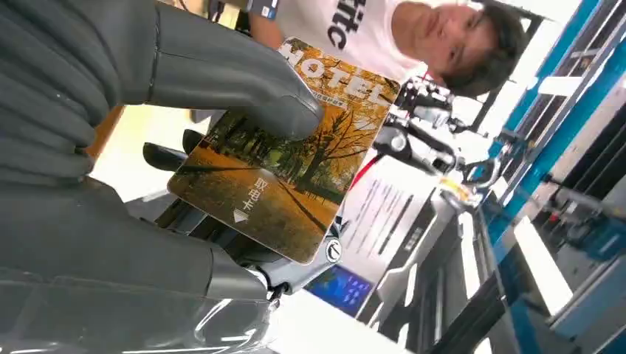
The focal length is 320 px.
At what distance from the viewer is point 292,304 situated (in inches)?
148.00
